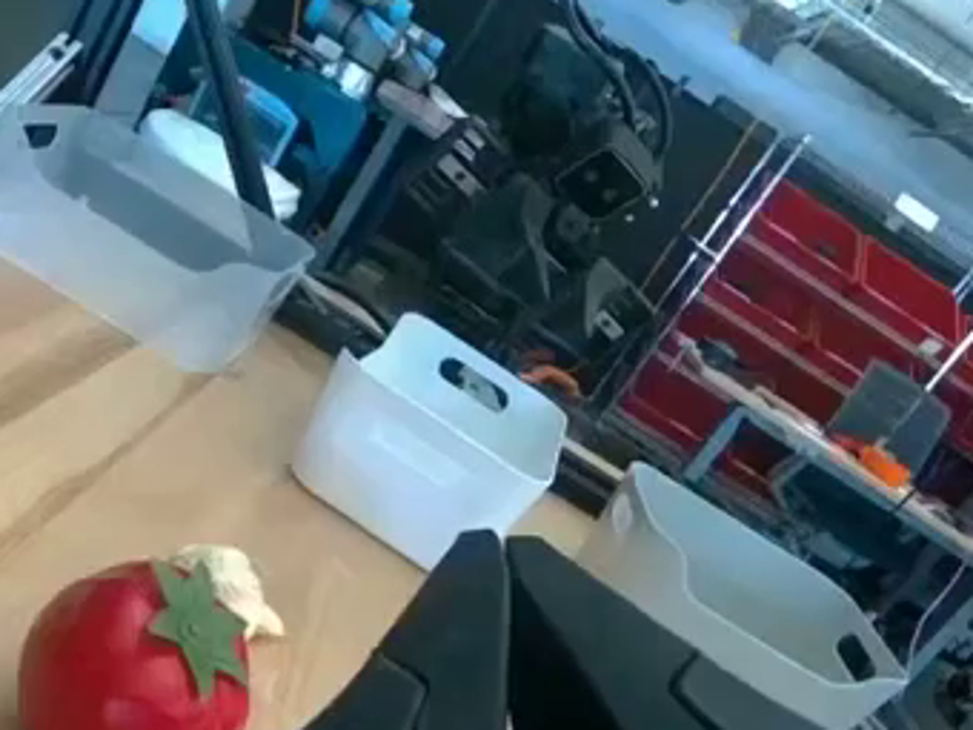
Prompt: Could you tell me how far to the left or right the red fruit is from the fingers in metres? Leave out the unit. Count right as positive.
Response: -0.087

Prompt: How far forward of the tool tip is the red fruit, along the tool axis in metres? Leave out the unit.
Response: 0.119

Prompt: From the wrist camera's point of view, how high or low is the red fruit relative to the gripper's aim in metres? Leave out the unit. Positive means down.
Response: +0.100

